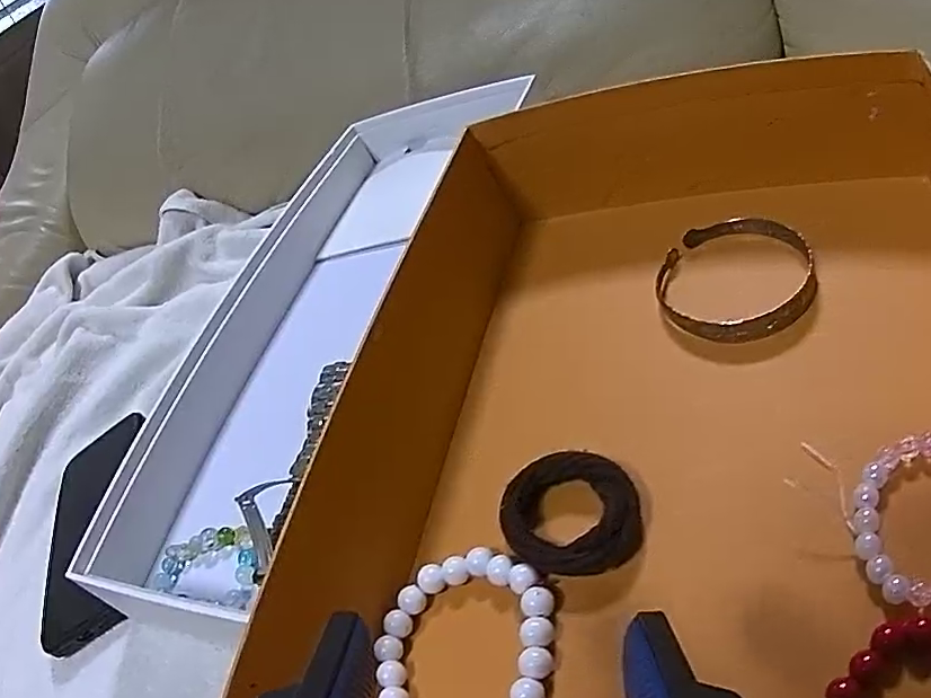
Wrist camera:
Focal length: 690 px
Would swinging the camera left bring the dark scrunchie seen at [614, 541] closer to the middle of the image?
no
If a marble started at the dark scrunchie and rolled straight toward the right edge of the photo, would it cross the photo's centre line?
no
